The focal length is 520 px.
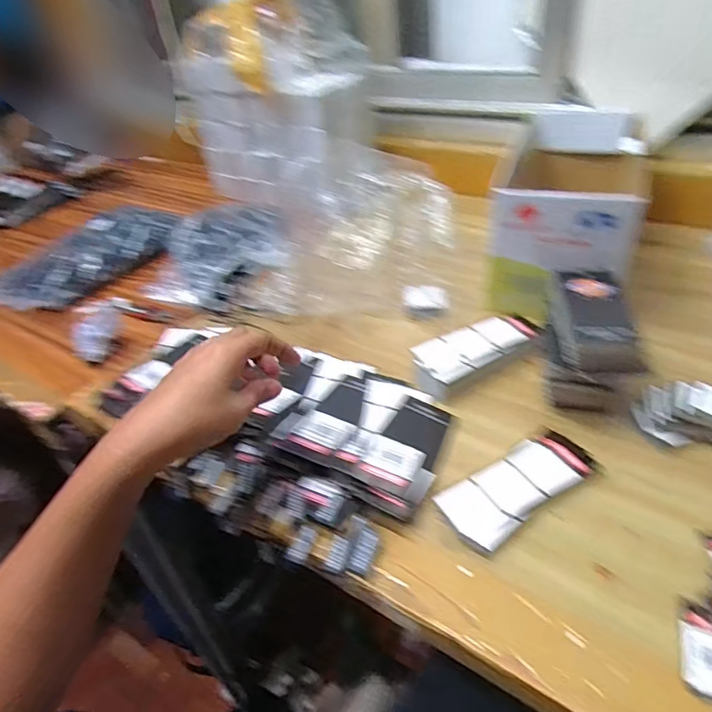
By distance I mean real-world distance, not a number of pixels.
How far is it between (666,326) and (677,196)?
214 mm

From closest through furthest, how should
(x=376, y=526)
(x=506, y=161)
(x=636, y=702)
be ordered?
(x=636, y=702), (x=376, y=526), (x=506, y=161)

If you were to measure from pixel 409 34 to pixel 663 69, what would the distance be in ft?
1.286

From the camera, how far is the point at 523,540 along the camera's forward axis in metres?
0.340

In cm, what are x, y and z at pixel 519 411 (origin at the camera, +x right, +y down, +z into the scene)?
(13.6, 4.6, 43.2)

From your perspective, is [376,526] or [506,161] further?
[506,161]

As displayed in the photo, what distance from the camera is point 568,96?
0.739 m

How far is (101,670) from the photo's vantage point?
107.3cm

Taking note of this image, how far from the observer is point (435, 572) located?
1.085ft

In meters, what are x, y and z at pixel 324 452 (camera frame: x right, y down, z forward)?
(-0.024, 0.074, 0.396)

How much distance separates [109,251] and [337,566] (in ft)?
1.908

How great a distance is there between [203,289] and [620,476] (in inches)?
19.22

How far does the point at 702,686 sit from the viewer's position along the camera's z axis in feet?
0.880

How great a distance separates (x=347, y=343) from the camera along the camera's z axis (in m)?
0.551

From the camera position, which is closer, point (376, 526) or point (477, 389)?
point (376, 526)

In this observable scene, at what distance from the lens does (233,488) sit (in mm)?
393

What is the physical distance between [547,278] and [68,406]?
1.579ft

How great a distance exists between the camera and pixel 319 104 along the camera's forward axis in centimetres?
71.7

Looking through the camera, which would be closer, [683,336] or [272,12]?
[683,336]

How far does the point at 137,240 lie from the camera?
74.2 centimetres

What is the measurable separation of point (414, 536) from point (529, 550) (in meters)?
0.074

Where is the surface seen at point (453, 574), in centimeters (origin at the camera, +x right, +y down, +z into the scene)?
(6.2, 13.8, 33.0)

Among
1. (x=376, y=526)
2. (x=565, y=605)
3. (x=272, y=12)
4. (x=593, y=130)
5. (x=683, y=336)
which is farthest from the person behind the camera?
(x=272, y=12)
